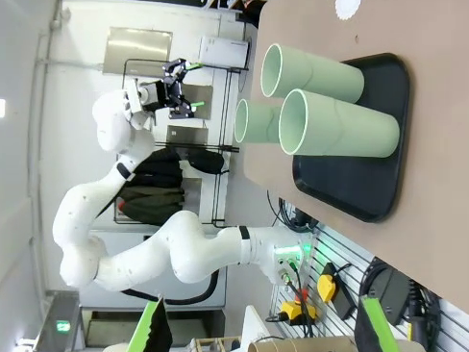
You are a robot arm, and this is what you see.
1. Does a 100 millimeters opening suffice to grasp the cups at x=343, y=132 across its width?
Yes
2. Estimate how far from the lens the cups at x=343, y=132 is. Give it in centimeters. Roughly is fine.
Roughly 43 centimeters
